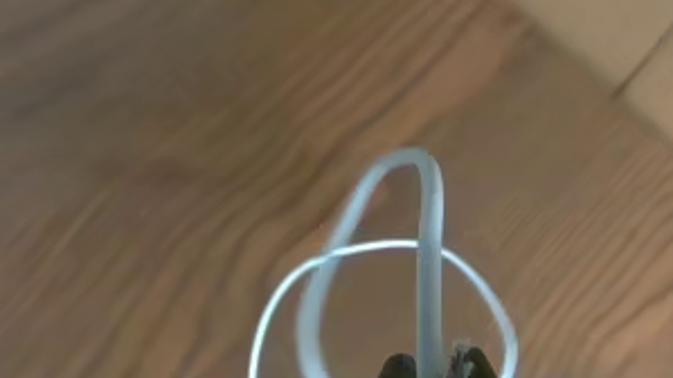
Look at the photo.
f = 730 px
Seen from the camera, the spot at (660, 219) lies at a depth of 47.3 cm.
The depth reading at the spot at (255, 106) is 48.9 cm.
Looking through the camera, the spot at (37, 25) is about 50.3 cm away.
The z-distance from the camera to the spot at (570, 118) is 50.1 cm.
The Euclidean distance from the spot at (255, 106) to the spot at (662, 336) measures 30.0 cm.
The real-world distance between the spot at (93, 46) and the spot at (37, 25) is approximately 4.0 cm.
